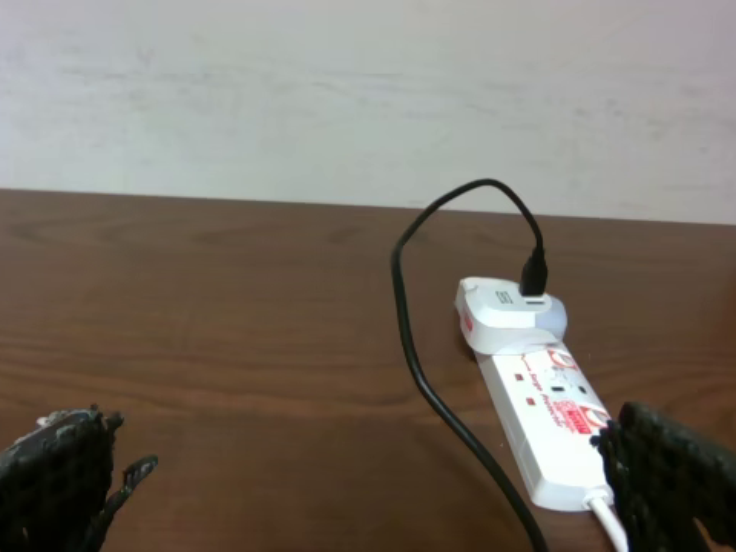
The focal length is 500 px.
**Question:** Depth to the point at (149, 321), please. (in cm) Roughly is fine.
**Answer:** 40 cm

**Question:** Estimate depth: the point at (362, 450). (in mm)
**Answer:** 307 mm

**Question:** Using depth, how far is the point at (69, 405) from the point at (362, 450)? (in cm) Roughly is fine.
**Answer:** 19 cm

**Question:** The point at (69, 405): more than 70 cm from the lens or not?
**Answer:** Nope

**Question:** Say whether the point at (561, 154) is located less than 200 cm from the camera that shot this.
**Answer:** Yep

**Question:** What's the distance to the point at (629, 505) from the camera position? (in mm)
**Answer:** 83 mm

